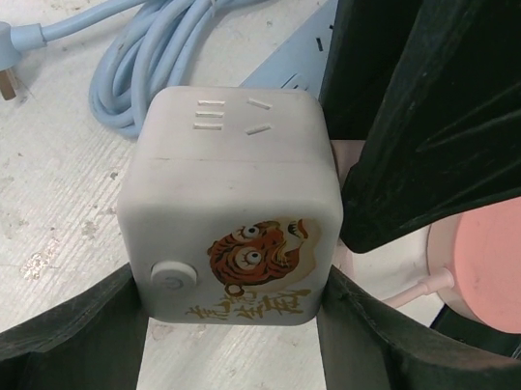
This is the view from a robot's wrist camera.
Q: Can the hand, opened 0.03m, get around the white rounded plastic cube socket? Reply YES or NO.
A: NO.
